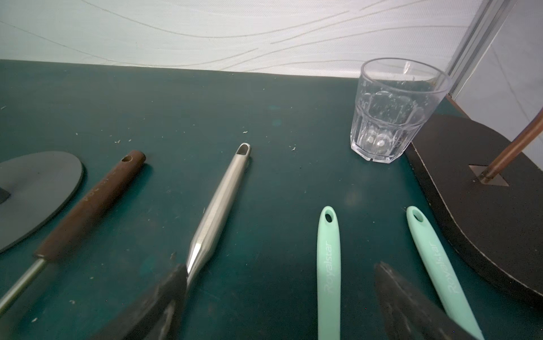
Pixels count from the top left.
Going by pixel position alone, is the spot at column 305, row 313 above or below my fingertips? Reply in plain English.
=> In the photo, the spot at column 305, row 313 is below the fingertips.
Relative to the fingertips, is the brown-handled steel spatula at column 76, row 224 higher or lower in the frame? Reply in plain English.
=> In the frame, the brown-handled steel spatula at column 76, row 224 appears higher than the fingertips.
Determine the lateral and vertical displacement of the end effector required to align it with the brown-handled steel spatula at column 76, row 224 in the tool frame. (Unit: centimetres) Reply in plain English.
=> Go 18.2 cm to the left and 3.3 cm down.
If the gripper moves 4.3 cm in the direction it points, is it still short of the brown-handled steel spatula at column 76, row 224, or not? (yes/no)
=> yes
